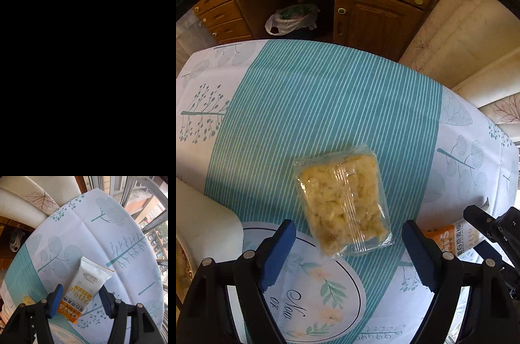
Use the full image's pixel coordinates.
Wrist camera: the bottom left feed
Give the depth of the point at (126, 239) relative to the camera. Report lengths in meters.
0.117

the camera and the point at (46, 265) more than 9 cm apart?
yes

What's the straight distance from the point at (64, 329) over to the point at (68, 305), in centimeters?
11.3

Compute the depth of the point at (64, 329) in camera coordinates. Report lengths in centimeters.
14.2

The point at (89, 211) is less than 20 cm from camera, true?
yes

